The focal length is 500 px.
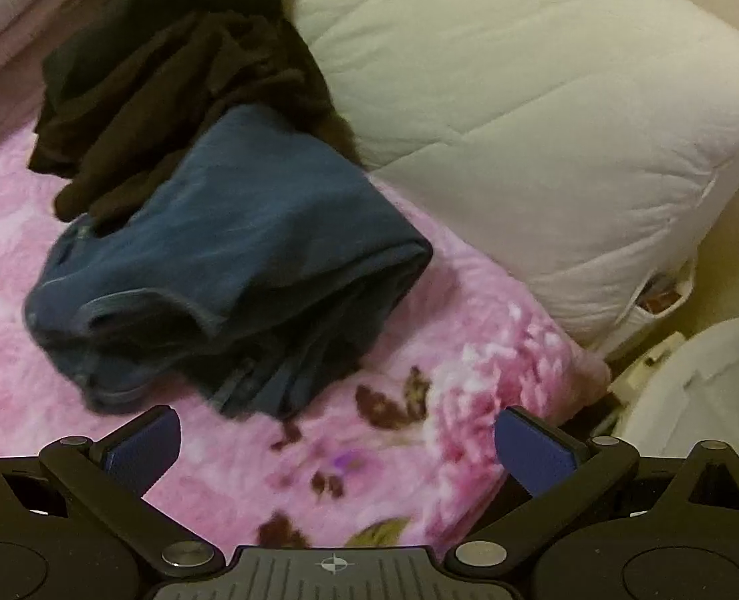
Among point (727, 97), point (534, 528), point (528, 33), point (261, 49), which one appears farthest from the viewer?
point (261, 49)

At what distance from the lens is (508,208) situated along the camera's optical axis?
1.464ft

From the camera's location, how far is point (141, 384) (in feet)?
1.295

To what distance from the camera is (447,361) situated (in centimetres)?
43.1

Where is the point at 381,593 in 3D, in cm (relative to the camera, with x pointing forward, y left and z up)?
(5.3, -0.2, -3.5)

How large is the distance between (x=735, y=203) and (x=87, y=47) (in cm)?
75.2

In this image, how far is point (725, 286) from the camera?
51.7 cm

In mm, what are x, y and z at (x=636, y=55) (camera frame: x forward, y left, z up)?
(323, -216, 191)

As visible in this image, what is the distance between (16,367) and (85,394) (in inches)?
5.71

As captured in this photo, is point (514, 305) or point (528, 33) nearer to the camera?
point (528, 33)

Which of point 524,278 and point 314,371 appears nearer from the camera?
point 314,371

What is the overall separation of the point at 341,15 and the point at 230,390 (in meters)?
0.372

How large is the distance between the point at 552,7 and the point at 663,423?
37.3cm

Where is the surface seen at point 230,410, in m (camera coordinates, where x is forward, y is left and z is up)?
(0.401, 0.115, -0.093)

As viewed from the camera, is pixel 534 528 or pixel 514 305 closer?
pixel 534 528

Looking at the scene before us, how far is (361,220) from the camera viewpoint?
1.239ft

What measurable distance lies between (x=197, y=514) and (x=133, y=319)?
0.178 metres

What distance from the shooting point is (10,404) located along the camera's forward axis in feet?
1.394

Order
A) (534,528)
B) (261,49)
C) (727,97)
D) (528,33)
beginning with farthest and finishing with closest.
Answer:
(261,49), (528,33), (727,97), (534,528)

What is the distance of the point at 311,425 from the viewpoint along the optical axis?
1.333ft

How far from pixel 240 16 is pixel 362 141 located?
18.0 centimetres

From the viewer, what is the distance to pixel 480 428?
1.324 ft

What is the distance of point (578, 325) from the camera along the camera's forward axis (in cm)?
49.7
